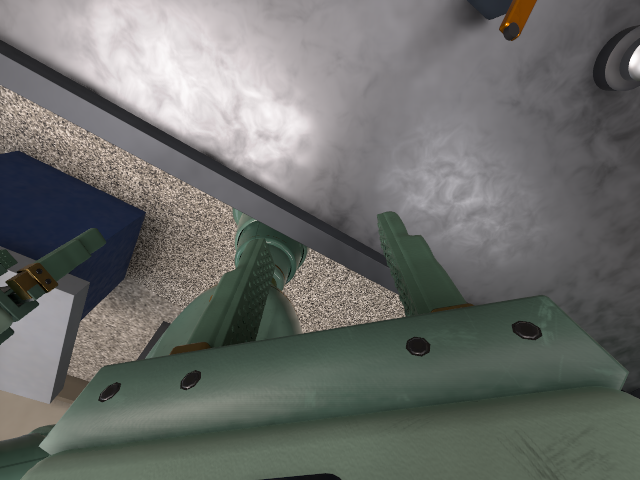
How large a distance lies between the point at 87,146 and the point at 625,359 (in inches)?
101.90

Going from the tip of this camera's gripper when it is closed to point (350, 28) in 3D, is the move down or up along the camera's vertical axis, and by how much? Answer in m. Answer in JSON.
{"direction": "up", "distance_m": 0.410}

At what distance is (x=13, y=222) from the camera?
3.911ft

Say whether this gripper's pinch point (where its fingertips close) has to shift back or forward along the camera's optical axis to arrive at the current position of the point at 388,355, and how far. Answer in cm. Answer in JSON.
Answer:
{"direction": "back", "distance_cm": 9.7}

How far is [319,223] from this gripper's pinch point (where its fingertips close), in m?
0.556

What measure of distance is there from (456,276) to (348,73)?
0.620 metres

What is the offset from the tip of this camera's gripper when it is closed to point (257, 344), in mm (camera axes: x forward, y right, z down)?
(-86, -17, 24)

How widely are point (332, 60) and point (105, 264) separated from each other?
1.616 meters

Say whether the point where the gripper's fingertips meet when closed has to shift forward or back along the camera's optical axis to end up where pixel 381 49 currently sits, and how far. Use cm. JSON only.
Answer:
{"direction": "forward", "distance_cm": 39.7}

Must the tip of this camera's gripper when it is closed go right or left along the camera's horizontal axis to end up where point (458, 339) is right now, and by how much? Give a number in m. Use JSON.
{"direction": "right", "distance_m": 0.026}

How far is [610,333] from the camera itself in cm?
92.2

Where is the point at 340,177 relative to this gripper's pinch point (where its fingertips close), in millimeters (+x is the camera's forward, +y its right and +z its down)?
(523, 48, -154)

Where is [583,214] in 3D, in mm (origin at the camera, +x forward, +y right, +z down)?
(716, 684, -66)

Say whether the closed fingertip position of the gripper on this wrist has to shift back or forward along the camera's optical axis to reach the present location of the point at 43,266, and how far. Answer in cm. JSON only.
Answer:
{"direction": "forward", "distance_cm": 8.7}

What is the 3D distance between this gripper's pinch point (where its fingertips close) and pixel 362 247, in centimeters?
59.8

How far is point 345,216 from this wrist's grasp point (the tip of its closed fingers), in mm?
581

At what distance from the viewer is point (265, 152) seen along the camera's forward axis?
0.649 metres

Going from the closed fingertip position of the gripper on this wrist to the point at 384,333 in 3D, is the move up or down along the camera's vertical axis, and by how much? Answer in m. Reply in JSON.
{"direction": "down", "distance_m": 0.020}

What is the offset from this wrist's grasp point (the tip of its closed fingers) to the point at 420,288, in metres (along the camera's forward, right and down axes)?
(-0.065, 0.030, 0.015)

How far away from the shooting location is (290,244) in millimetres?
1065
